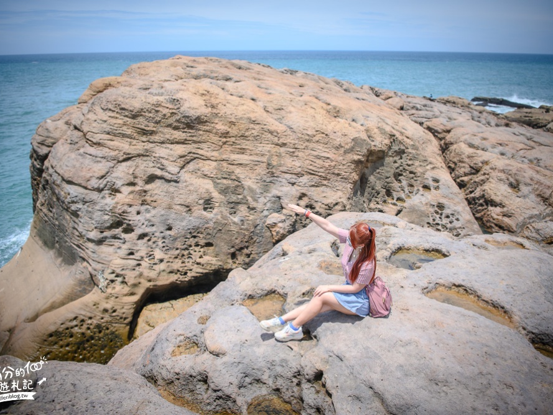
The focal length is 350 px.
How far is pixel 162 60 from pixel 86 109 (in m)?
2.33

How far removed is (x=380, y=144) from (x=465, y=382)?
183 inches

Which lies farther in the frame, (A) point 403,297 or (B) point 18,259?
(B) point 18,259

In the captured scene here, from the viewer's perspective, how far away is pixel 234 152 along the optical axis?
5.79 meters

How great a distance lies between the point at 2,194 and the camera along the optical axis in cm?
1322

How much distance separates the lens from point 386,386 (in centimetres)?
273

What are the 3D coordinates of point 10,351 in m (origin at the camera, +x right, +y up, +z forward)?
(-3.81, -2.06, 4.96)

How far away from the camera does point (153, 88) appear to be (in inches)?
224

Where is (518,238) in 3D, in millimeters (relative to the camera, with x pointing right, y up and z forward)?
(3423, -439, 5000)

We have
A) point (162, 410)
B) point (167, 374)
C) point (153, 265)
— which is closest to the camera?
point (162, 410)

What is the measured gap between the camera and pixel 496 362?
9.29 feet

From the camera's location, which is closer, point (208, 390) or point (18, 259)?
point (208, 390)

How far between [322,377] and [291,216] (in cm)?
315

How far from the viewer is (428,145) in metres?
7.47

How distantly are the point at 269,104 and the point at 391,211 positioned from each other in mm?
3046

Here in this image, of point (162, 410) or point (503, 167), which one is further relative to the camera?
point (503, 167)

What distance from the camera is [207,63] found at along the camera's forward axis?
7.60 m

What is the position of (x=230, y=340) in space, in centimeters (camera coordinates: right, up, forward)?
(-44, -128, 337)

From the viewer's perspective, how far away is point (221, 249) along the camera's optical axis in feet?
18.8

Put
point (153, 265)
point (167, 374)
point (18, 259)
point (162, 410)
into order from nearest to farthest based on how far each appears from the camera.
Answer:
1. point (162, 410)
2. point (167, 374)
3. point (153, 265)
4. point (18, 259)

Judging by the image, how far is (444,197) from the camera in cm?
676

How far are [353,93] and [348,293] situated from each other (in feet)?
22.9

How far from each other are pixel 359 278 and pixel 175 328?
204cm
